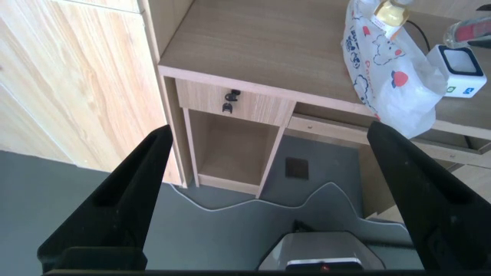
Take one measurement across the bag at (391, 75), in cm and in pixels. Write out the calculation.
True size ≈ 29.0 cm
Opposite edges: (345, 21), (432, 124)
Size in pixels = √((432 − 345)² + (124 − 21)²) = 135 px
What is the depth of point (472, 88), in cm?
55.4
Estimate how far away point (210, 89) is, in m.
0.562
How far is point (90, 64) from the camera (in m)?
0.550
